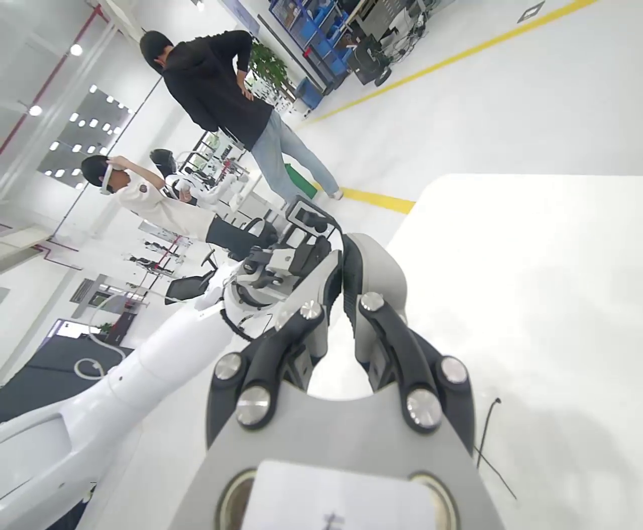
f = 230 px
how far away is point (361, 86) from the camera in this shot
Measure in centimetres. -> 356
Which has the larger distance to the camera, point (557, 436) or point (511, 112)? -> point (511, 112)
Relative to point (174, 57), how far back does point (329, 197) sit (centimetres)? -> 108
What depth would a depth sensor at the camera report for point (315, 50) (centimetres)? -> 422
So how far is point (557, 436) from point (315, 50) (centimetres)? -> 564
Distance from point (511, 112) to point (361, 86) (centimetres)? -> 293
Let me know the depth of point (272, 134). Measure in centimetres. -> 166
